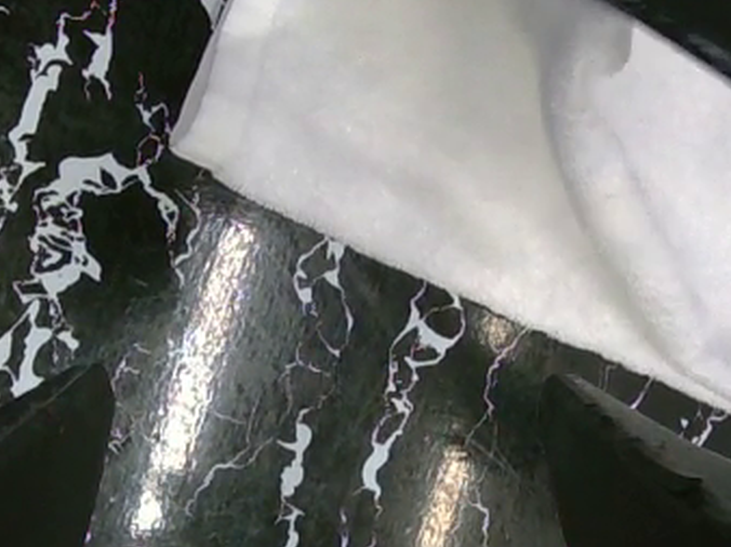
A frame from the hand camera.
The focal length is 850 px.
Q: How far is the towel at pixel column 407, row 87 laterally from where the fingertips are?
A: Right: 2.7 cm
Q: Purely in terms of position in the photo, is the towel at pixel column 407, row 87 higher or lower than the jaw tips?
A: Higher
